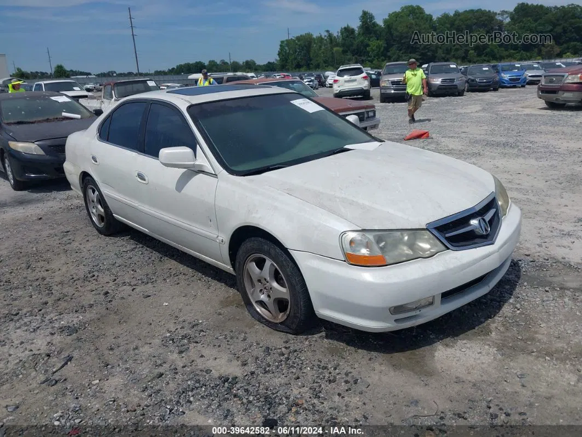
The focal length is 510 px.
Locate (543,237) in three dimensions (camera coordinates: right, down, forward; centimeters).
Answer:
(244, 18, 489)

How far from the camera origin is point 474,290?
3.21m

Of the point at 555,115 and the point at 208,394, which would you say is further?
the point at 555,115

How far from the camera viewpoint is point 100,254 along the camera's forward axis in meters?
5.29

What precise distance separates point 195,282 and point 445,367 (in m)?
2.30

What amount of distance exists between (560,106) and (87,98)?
16.7 meters

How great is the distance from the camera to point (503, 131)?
468 inches

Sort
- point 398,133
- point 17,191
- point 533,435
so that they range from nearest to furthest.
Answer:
point 533,435 → point 17,191 → point 398,133

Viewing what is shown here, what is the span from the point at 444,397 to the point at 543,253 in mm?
2352

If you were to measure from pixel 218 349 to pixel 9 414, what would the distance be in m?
1.25

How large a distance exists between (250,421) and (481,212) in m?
1.95

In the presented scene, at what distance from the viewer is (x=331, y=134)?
14.5 ft

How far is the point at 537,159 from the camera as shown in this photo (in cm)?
843

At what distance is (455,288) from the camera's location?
123 inches

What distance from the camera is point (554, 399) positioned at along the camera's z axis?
2.66 metres

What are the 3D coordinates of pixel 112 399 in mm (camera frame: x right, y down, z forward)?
(-1036, 1053, 2937)

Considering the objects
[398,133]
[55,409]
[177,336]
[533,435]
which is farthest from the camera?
[398,133]

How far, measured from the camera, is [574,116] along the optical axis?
45.5 feet

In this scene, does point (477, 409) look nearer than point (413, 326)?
Yes

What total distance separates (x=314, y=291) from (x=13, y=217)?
18.3 feet

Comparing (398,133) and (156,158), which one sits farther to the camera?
(398,133)

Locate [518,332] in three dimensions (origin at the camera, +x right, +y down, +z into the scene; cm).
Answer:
(149, 74, 331)

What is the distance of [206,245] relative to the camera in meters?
3.90
